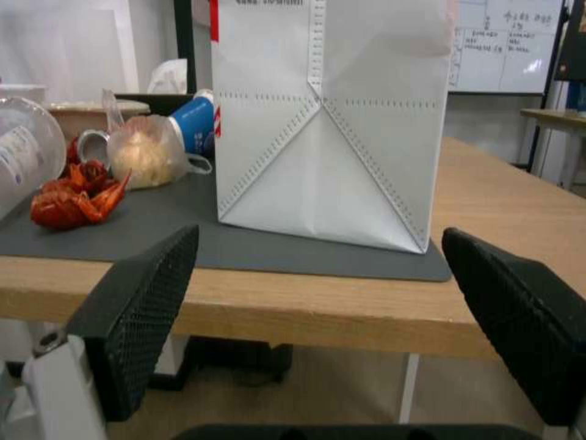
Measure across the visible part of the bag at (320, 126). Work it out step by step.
Real span: about 18.2 cm
Endpoints: (216, 126), (442, 126)
Span in pixels = 442 - 216 = 226 px
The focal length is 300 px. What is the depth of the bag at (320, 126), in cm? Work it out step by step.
Distance = focal length * real span / span in pixels = 300 * 18.2 / 226 = 24.2 cm
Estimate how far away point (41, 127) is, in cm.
33.9
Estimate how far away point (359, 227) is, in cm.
24.4
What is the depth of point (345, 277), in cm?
20.3
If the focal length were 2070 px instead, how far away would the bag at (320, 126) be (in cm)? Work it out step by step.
Distance = focal length * real span / span in pixels = 2070 * 18.2 / 226 = 166.7 cm
